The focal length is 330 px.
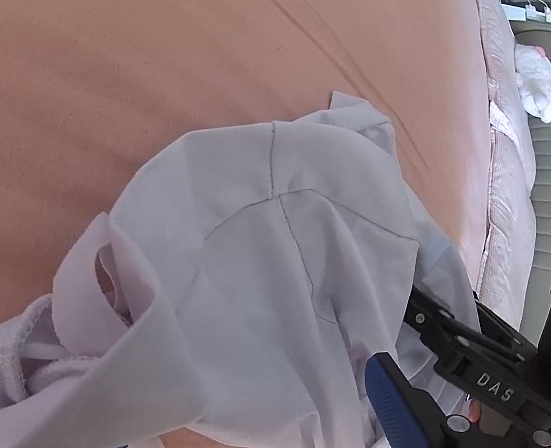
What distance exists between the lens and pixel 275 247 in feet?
0.421

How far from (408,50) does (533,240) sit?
804 mm

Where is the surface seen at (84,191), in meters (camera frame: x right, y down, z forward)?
(-0.060, -0.012, 0.091)

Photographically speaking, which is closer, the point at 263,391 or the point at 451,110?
the point at 263,391

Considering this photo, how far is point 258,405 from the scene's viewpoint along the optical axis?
11.7 centimetres

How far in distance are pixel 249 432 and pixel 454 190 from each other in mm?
360

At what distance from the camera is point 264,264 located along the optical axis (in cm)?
12.6

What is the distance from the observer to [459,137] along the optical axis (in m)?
0.372

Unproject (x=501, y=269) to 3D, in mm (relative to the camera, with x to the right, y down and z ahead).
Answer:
(461, 76, 547)

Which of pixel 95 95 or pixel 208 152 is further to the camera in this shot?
pixel 208 152

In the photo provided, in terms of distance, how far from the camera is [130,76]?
9.8 centimetres

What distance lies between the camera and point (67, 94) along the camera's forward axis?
8.4 cm

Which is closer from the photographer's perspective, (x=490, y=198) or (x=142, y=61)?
(x=142, y=61)

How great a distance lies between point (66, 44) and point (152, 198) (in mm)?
63

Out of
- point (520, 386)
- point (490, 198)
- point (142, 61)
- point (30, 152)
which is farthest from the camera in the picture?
point (490, 198)

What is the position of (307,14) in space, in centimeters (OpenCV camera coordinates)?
(1.9, -11.9, 15.8)

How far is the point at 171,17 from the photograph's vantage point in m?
0.106

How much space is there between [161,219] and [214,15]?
0.091 meters

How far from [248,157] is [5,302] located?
101 millimetres

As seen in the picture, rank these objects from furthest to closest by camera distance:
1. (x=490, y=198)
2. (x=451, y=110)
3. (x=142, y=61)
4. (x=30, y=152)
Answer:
(x=490, y=198), (x=451, y=110), (x=142, y=61), (x=30, y=152)

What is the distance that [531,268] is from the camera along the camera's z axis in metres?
0.750

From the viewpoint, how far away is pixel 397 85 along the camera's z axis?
0.768 feet

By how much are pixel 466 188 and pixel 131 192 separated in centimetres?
44.7
